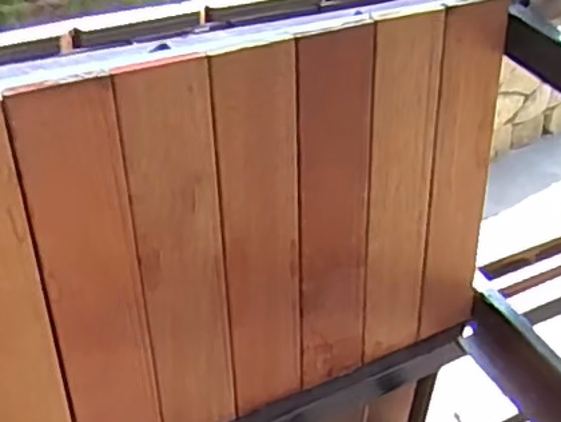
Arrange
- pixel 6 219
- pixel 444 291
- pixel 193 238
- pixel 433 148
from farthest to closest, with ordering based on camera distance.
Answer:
pixel 444 291 → pixel 433 148 → pixel 193 238 → pixel 6 219

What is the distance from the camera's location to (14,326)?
1.687 feet

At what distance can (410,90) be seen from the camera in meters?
0.604

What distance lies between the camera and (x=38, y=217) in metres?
0.490

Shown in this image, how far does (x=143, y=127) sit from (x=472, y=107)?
29.6 cm

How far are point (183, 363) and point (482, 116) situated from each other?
0.332 meters

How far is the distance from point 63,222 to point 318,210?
207 millimetres

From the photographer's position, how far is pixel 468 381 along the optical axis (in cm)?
97.5

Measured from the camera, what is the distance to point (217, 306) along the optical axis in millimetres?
600

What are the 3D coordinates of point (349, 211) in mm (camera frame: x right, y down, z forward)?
(58, 1, 630)

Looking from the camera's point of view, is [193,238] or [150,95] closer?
[150,95]

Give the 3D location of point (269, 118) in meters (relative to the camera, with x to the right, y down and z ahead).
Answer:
(-0.008, -0.067, 0.538)

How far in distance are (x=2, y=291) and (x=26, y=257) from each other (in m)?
0.028

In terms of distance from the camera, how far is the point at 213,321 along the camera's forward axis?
1.983ft

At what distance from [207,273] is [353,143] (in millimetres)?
154

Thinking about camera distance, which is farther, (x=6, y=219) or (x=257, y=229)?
(x=257, y=229)

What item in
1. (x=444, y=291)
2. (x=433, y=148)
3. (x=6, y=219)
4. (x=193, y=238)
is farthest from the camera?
(x=444, y=291)

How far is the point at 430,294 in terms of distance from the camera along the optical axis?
2.401 feet

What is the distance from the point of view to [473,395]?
950 millimetres

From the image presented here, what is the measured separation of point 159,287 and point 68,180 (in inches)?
4.63

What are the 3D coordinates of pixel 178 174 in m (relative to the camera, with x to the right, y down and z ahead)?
(-0.072, -0.026, 0.529)

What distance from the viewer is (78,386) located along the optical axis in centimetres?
57.4
